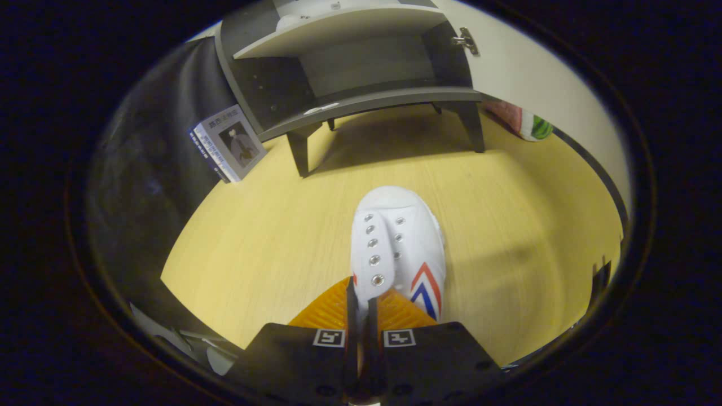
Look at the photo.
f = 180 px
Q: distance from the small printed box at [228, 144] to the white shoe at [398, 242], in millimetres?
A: 550mm.
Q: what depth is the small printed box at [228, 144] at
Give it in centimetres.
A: 39.2cm.
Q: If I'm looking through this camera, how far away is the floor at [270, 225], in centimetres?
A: 27.8cm.
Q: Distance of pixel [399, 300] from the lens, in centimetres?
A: 10.9cm.
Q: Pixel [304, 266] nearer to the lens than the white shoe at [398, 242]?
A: No.
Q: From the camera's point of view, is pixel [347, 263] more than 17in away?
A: No.
